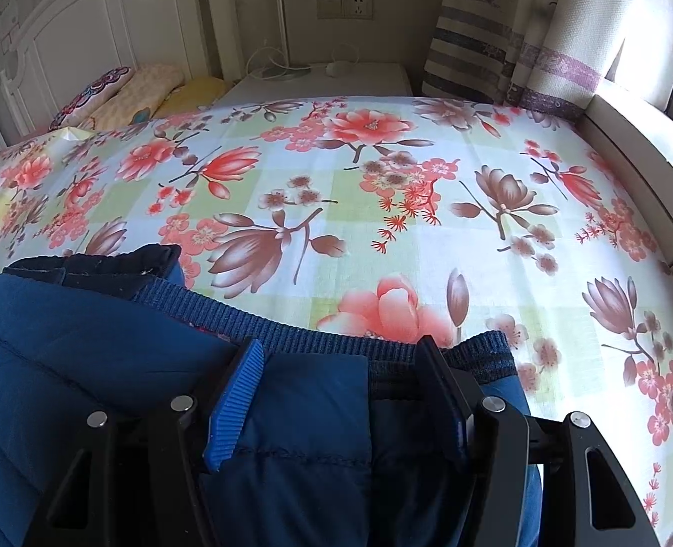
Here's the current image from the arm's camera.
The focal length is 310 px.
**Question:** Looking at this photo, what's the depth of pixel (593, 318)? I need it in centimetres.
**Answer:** 14.3 centimetres

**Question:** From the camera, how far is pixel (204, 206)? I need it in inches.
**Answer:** 8.3 inches

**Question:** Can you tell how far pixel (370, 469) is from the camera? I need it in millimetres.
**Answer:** 93 millimetres

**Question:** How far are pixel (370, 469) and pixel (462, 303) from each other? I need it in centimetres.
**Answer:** 10.0 centimetres

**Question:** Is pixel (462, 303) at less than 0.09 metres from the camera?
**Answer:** No

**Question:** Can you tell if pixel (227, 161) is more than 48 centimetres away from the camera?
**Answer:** No

